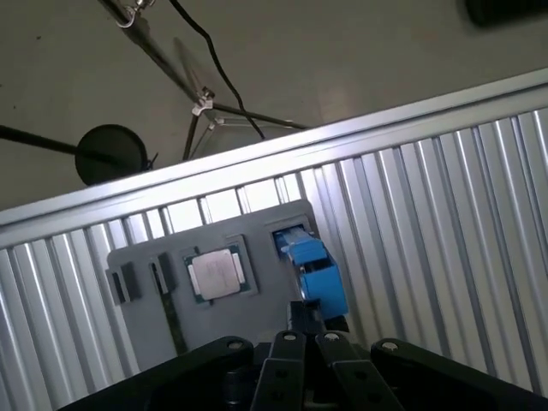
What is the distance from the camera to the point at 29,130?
1125 mm

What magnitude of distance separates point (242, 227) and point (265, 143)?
8.7cm

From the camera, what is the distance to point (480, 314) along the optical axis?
338 millimetres

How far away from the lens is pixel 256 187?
0.343 meters

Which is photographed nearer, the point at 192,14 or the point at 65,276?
the point at 65,276

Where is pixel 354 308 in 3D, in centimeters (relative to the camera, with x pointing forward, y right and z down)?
(33.8, 8.1, 9.8)

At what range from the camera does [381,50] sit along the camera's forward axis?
114.6 centimetres

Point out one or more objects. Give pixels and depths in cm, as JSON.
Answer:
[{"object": "disk", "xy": [316, 272], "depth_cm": 18.4}]

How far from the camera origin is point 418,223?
0.341m

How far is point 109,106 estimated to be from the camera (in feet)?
3.696

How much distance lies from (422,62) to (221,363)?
1.290 meters

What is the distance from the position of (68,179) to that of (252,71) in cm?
70.8

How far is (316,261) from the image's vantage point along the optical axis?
0.640 feet

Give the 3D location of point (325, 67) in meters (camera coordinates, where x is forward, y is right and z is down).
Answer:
(1.143, 0.176, -0.484)

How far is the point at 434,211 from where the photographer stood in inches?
13.48

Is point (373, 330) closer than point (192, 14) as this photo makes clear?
Yes

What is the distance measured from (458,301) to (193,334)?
0.264 meters
